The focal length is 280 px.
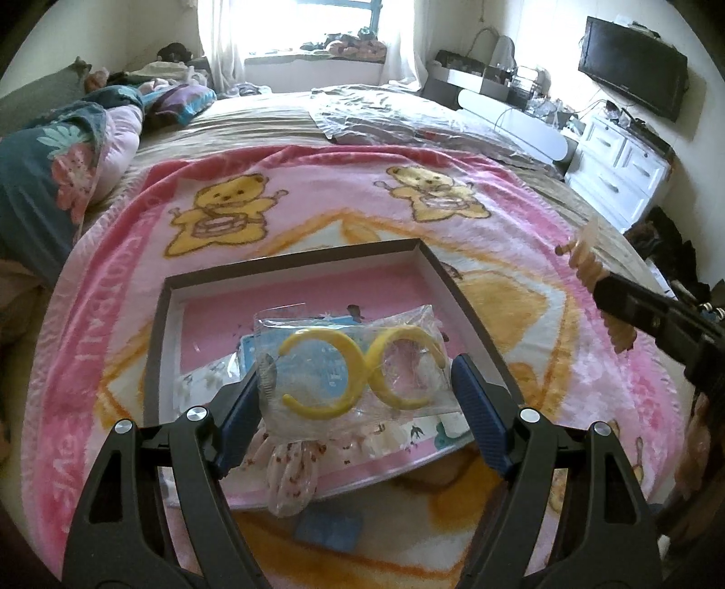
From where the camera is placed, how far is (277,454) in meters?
0.15

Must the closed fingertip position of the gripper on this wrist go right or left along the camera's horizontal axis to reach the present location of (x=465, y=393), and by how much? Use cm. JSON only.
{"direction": "right", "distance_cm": 3.9}

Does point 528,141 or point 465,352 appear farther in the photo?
point 528,141

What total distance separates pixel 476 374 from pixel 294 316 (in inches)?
8.41

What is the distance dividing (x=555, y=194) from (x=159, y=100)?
1.47 m

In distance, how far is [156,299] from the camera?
10.71 inches

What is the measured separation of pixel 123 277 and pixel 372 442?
38.0 centimetres

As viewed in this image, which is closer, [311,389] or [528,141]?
[311,389]

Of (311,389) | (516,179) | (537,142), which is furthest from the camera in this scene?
(537,142)

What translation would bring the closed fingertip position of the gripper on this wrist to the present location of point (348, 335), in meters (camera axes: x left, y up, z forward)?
(0.005, 0.017, -0.023)

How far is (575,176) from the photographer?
115.3 cm

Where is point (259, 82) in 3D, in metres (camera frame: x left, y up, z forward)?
(0.915, 1.852, 1.880)

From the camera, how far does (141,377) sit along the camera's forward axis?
0.21 meters

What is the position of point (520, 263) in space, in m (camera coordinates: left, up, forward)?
(-0.241, 0.038, 0.376)

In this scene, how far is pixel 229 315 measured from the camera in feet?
0.88

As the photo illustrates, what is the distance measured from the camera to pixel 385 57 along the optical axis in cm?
198.3

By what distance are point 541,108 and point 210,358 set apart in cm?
226.5

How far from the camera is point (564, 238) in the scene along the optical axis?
1.470 feet

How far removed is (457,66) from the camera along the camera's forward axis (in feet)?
6.36

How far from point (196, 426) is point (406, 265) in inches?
12.08

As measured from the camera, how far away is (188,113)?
0.79 m

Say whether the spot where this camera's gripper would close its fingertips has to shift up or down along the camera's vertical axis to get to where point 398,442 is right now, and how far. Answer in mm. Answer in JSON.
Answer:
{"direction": "down", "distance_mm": 82}

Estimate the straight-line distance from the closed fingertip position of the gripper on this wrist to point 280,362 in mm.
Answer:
44

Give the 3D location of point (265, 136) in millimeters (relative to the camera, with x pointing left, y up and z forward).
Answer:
(273, 433, 674)

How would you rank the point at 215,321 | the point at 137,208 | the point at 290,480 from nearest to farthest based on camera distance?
1. the point at 290,480
2. the point at 215,321
3. the point at 137,208

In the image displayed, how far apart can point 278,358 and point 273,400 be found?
16mm

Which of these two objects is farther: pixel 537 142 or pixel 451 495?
pixel 537 142
